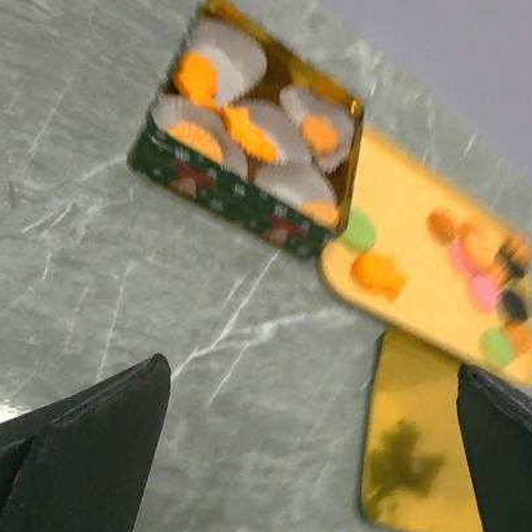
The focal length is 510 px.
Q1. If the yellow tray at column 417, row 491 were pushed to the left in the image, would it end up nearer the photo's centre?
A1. Yes.

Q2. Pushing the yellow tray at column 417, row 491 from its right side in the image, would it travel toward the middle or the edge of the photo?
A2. The middle.

